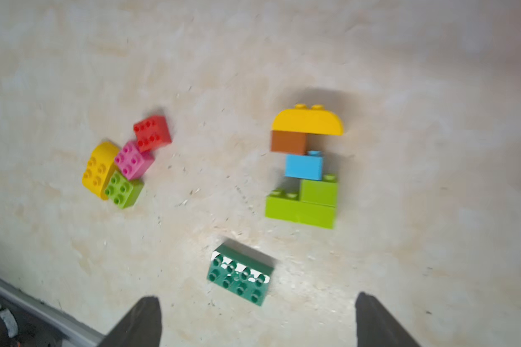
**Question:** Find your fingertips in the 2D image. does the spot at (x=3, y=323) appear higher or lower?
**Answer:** Lower.

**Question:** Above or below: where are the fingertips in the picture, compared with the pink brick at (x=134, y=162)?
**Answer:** Below.

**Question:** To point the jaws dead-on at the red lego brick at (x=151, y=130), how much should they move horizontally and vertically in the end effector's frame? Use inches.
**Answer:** 4.9 inches left, then 1.8 inches down.

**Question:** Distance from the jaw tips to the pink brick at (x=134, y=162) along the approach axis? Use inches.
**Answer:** 8.7 inches.

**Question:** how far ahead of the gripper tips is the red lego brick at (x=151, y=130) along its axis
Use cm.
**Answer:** 23.0 centimetres.

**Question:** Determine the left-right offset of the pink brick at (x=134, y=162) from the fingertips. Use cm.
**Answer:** 14.8 centimetres left.

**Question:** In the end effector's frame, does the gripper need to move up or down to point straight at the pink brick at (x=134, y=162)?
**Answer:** Down.

